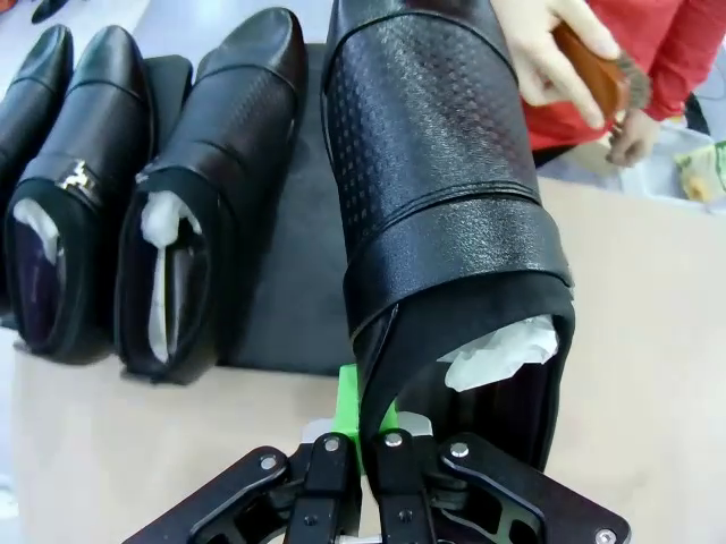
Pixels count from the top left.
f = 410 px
Prompt: Is the spot at (589, 362) located more distant from the camera compared to the spot at (284, 26)?
Response: yep

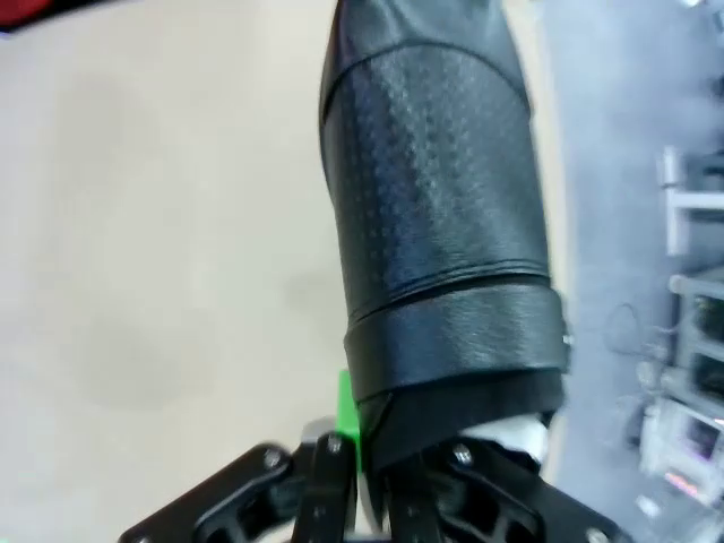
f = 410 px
Prompt: Is the spot at (87, 300) located more distant from the camera compared to the spot at (615, 217)?
Response: nope

